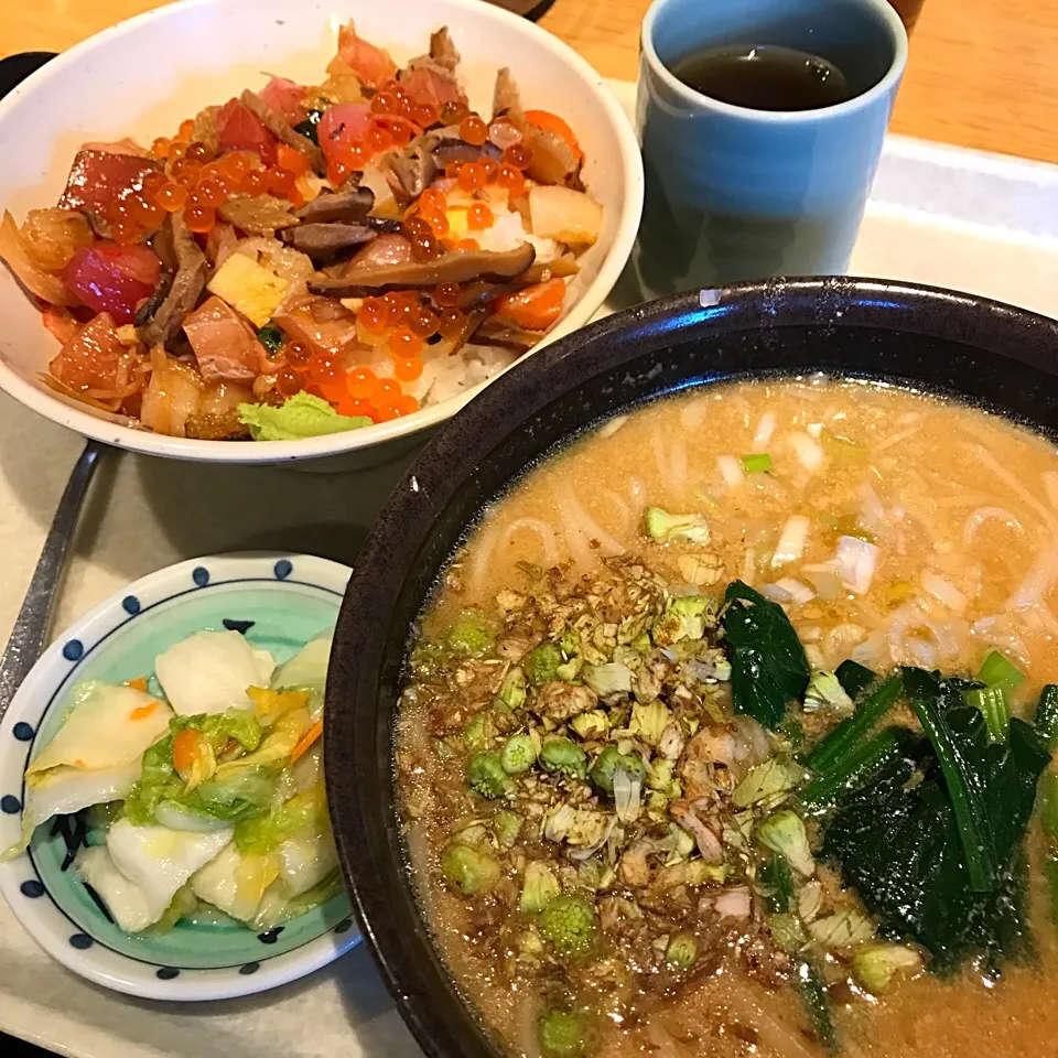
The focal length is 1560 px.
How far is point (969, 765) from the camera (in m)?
0.307
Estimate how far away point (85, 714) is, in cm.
36.8
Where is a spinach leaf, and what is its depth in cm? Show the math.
Position in the image: (930, 846)
Edge pixels: (932, 968), (954, 688)
Apparent size = sqrt((954 - 932)^2 + (968 - 688)^2) = 281 px
True size ≈ 5.5 cm
Depth = focal length * true size / apparent size = 1560 * 5.5 / 281 = 30.5 cm
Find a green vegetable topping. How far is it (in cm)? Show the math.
Position in the image: (762, 656)
Edge pixels: (741, 581), (778, 725)
Apparent size = sqrt((778 - 741)^2 + (725 - 581)^2) = 149 px
True size ≈ 3.1 cm
Depth = focal length * true size / apparent size = 1560 * 3.1 / 149 = 32.5 cm
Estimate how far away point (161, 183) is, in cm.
41.7
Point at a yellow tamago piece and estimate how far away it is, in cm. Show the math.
Position in the image: (249, 288)
Edge pixels: (218, 268), (277, 308)
Apparent size = sqrt((277 - 218)^2 + (308 - 268)^2) = 71 px
True size ≈ 1.8 cm
Depth = focal length * true size / apparent size = 1560 * 1.8 / 71 = 39.5 cm
